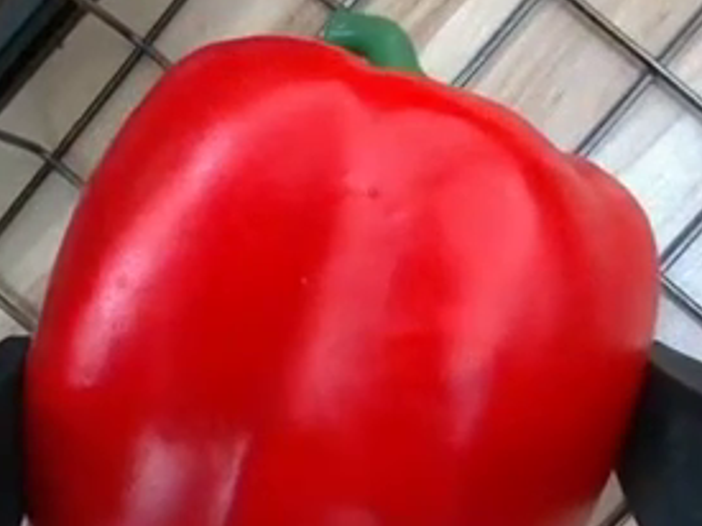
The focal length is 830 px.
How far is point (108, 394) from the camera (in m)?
0.086
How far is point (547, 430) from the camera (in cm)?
8.7
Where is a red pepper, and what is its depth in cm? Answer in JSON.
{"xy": [340, 343], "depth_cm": 8.4}
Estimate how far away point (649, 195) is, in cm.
15.4
